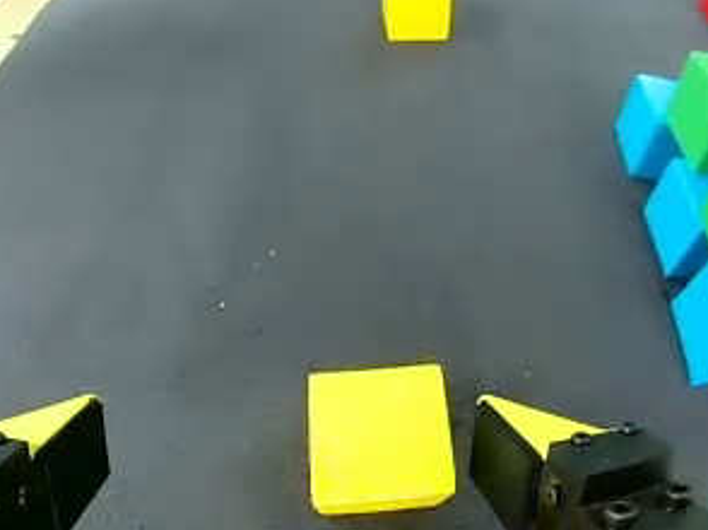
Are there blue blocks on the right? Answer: Yes, there are blue blocks on the right side.
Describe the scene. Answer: A gripper with black and yellow fingers is positioned over a dark surface, with a yellow cube between its fingers. Another yellow block sits near the top, and blue and green blocks are grouped along the right edge. A bit of something red shows in the top right corner.
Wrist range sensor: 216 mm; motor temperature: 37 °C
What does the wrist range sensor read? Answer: The wrist range sensor reads 216 mm.
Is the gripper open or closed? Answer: The gripper is open.
How far does the camera sit from the yellow cube at x=381, y=437? Answer: approx. 10.2cm
